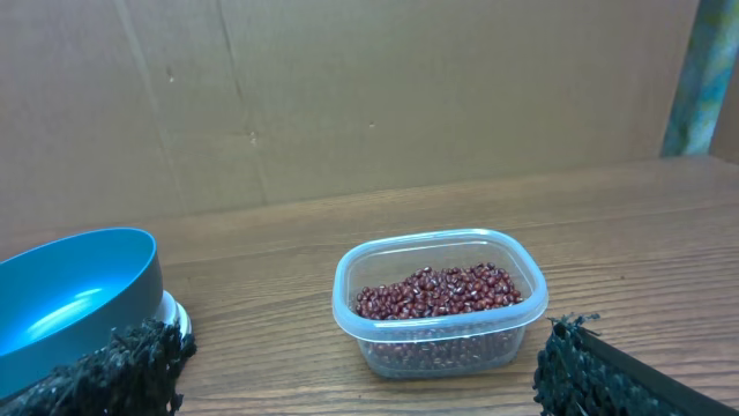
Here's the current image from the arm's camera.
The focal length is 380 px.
the bowl at 460,344 width across ... 0.150 m
measured depth of the bowl at 460,344 ... 0.264 m
the bright blue scoop camera range ... 0.373 m
